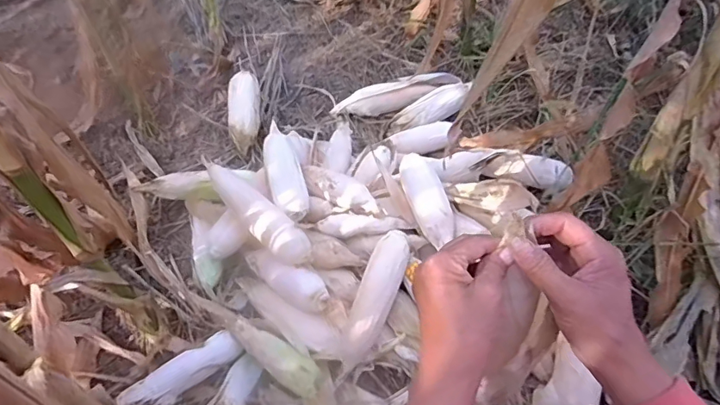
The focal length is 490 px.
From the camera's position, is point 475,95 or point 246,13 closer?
point 475,95

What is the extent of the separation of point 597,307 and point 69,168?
57.0 centimetres

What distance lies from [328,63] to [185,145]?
42.5 centimetres

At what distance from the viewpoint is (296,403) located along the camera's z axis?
0.742 m

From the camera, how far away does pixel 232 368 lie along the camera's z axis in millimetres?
765

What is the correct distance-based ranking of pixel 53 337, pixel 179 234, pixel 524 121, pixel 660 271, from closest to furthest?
pixel 53 337, pixel 660 271, pixel 179 234, pixel 524 121

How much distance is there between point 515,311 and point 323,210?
0.531 m

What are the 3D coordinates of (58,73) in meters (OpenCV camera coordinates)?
(-0.787, -0.337, 1.275)

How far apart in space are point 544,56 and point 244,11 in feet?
2.734

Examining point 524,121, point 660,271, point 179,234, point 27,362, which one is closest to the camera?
point 27,362

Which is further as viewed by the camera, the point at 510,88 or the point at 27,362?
the point at 510,88

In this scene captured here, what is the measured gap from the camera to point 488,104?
1.108 m

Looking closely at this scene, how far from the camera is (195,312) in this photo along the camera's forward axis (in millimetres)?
820

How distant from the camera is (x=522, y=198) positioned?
0.762 metres

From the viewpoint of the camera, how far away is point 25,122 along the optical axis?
1.628 feet

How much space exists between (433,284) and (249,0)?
1357 millimetres

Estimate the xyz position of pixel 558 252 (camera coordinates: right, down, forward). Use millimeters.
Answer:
(172, 44, 421)

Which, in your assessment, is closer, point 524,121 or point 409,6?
point 524,121

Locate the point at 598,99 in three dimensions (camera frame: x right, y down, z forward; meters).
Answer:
(0.533, -0.230, 1.088)

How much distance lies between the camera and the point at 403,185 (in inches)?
34.90

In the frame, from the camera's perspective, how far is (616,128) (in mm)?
694

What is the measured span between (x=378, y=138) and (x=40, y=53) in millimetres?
982

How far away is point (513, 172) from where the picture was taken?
97.8 cm
